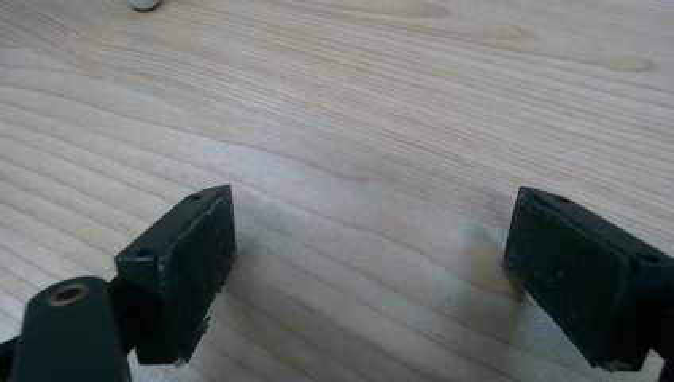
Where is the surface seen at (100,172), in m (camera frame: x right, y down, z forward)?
(-0.080, -0.006, 0.116)

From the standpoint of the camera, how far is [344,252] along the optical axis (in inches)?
4.07

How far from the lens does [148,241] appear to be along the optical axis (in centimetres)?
6.4

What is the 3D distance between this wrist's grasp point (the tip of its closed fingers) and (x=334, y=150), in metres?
0.02

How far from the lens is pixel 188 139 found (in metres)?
0.12

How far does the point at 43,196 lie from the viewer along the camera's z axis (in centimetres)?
11.2

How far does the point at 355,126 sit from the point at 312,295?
61mm

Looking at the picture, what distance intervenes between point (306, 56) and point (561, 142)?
0.10 meters

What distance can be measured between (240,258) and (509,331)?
78 mm

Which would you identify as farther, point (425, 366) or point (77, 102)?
point (77, 102)

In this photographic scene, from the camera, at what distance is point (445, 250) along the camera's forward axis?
0.339ft

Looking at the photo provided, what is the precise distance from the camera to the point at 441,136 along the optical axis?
0.12m

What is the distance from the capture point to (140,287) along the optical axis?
6.0 centimetres

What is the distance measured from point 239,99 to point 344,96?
4.0cm

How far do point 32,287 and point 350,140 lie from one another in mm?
105

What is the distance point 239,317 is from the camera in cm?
9.5

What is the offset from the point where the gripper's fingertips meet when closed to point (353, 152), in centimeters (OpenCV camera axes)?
(-0.3, -2.0, 0.7)

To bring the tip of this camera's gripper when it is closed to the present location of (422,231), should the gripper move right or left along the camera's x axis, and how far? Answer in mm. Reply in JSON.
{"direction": "right", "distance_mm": 17}

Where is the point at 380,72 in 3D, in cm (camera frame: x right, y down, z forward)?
(1.8, -4.7, 13.7)

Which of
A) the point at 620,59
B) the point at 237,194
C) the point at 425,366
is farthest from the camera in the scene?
the point at 620,59

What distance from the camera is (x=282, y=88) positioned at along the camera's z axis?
5.24 inches

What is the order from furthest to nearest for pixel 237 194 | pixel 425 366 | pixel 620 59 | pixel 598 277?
pixel 620 59, pixel 237 194, pixel 425 366, pixel 598 277

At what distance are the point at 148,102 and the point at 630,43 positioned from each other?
197 mm

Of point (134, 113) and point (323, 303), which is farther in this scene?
point (134, 113)

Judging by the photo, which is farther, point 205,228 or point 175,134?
point 175,134

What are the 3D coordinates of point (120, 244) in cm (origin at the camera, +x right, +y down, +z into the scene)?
(-6.6, 1.6, 10.4)

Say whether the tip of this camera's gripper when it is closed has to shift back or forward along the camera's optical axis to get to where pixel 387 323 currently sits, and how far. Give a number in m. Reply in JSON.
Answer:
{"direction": "back", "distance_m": 0.018}
